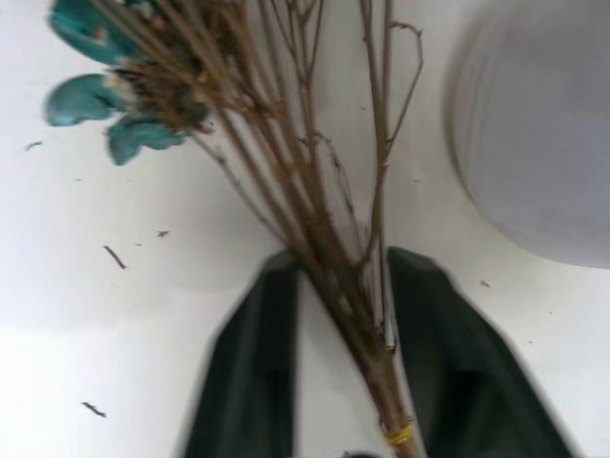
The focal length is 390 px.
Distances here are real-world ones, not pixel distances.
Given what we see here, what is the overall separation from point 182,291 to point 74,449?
0.179 feet

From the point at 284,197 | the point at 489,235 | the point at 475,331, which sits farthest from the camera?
the point at 489,235

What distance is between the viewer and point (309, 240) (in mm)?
95

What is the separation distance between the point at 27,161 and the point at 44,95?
0.055ft

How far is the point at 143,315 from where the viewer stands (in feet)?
0.343

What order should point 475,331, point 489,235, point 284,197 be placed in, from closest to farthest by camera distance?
point 475,331
point 284,197
point 489,235

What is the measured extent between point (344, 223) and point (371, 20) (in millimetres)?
54

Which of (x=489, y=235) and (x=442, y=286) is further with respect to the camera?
(x=489, y=235)

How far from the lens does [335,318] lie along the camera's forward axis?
0.327 feet

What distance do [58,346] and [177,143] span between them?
0.064 meters

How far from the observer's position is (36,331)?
0.102 m

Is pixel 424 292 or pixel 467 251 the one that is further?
pixel 467 251

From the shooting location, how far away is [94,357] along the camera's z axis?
104mm

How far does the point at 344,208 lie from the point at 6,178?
85 mm

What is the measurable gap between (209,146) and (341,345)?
0.063m

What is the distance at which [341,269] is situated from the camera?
9.8 centimetres

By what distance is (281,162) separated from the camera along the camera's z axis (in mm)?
92

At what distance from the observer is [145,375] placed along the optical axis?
10.7cm

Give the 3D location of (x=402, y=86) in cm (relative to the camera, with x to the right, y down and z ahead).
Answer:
(2.7, -3.9, 10.6)

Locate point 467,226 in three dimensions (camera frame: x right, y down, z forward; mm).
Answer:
(49, -1, 116)

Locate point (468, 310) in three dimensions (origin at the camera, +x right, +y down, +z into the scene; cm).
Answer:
(3.2, 1.6, 7.5)

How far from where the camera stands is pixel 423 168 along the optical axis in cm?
11.1

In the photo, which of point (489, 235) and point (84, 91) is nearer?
point (84, 91)
